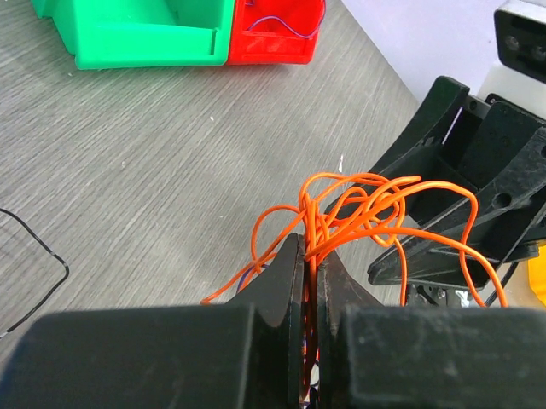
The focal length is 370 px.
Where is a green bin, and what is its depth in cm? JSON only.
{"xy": [119, 33], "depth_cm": 24.3}
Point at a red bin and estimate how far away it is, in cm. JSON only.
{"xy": [265, 43], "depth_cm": 34.6}
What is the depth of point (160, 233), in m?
0.263
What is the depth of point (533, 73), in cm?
20.8
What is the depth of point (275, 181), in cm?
35.5
